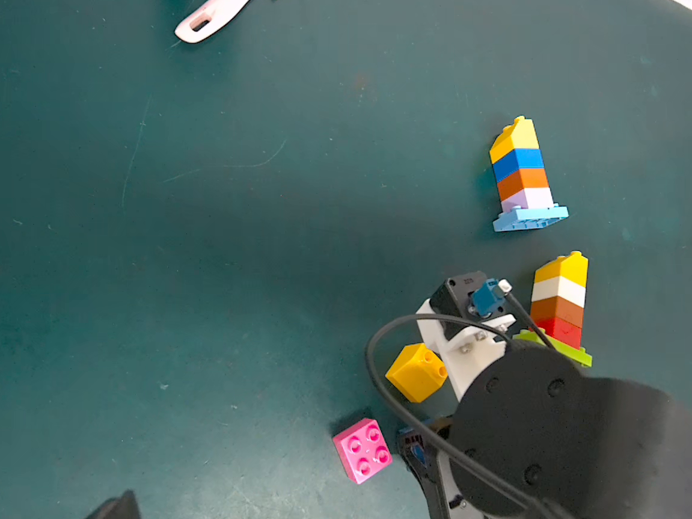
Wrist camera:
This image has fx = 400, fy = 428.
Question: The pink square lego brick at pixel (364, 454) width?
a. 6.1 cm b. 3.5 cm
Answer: b.

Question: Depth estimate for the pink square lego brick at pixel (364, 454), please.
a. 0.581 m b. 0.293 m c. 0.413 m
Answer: b.

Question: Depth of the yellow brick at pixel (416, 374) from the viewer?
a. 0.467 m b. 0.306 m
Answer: b.

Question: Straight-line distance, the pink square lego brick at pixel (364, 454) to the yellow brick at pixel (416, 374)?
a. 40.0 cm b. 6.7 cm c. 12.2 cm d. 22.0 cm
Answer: b.

